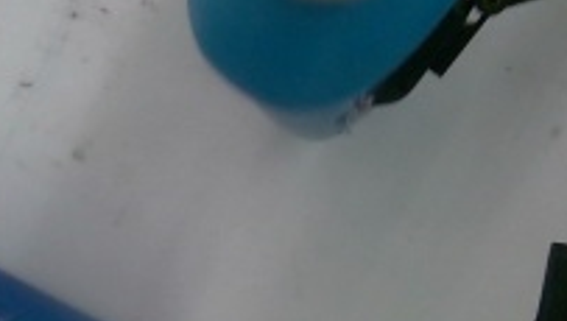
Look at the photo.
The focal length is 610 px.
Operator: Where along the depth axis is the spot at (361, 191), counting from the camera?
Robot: about 13.1 inches
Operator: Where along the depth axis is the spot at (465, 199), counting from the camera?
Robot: about 13.2 inches
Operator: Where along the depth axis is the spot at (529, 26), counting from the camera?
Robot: about 13.2 inches
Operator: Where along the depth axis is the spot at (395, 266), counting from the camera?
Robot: about 13.1 inches
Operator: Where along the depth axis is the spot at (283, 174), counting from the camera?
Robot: about 13.1 inches
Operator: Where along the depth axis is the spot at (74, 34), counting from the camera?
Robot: about 13.0 inches
